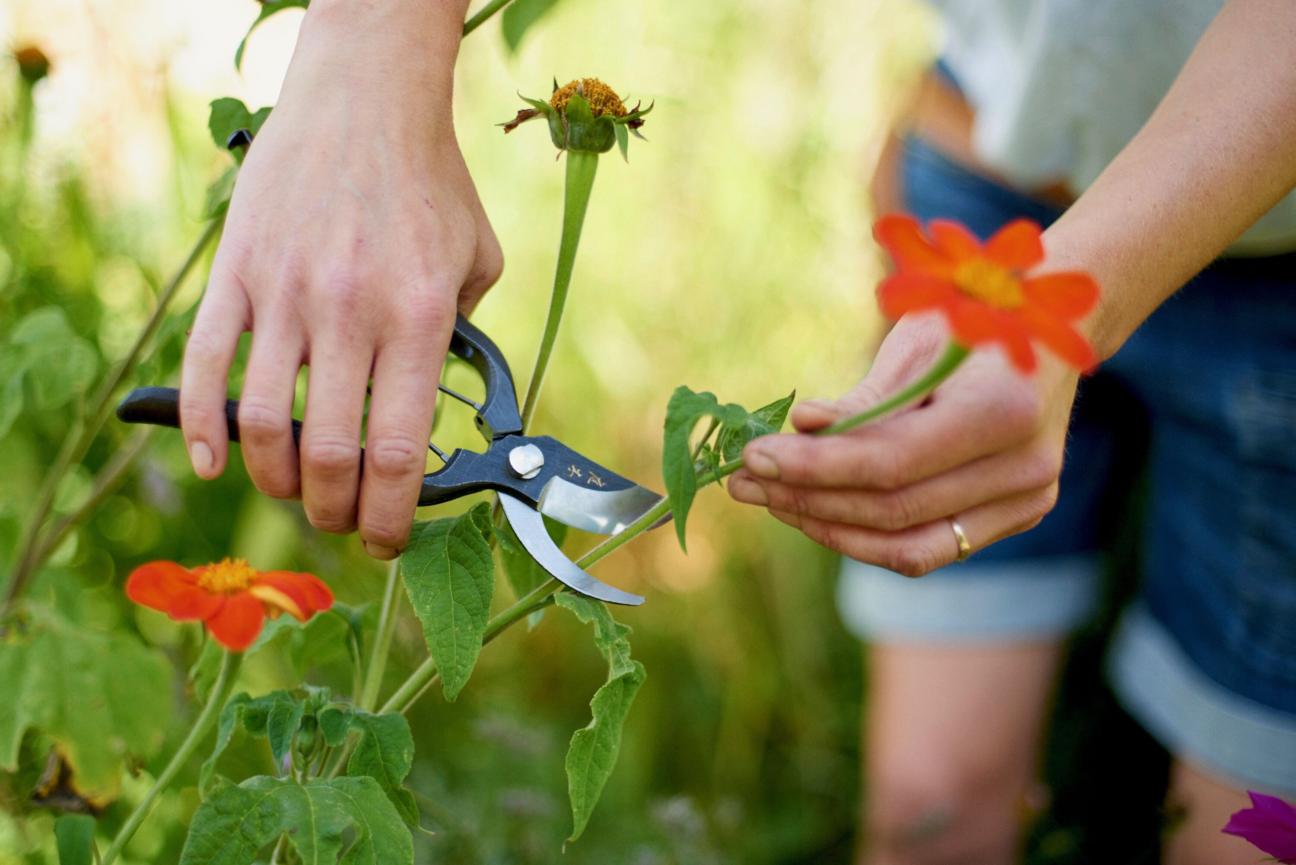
From where this photo was taken, how far away is the orange flower seen at (988, 287), in inches? No need to be exact.

14 in.

I need to know if the pruning shears is closer than 10 in to the camera.

No.

From the camera, how far is the spot at pixel (312, 81), in inches? No need to be exact.

18 in.

What is the depth value of the spot at pixel (1290, 137), in inches? No need to be exact.

18 in.

What's the distance from my viewpoint to the spot at pixel (898, 535), in inches? No need to be exact.

17 in.

